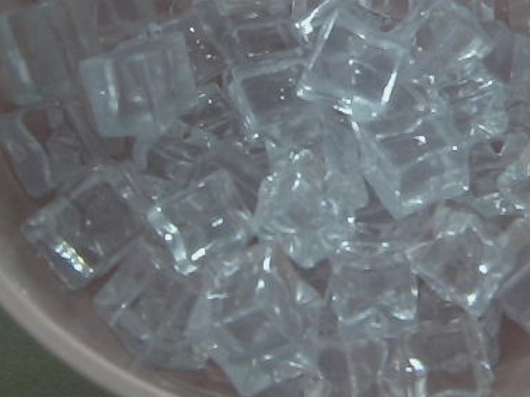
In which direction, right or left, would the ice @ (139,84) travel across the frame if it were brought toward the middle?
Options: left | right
right
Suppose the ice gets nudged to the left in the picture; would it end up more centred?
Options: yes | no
no
